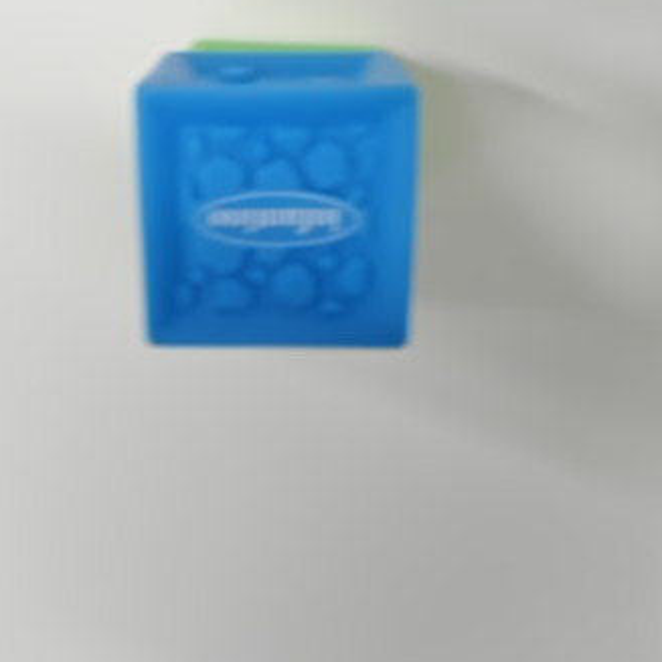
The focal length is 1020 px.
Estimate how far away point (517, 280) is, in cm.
30.7
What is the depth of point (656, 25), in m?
0.28
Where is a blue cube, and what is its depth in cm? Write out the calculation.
Location: (276, 150)
Edge pixels: (142, 196), (414, 196)
Span in the image = 414 - 142 = 272 px
Actual span: about 5.0 cm
Distance = focal length * actual span / span in the image = 1020 * 5.0 / 272 = 18.8 cm
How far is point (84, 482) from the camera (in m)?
0.33
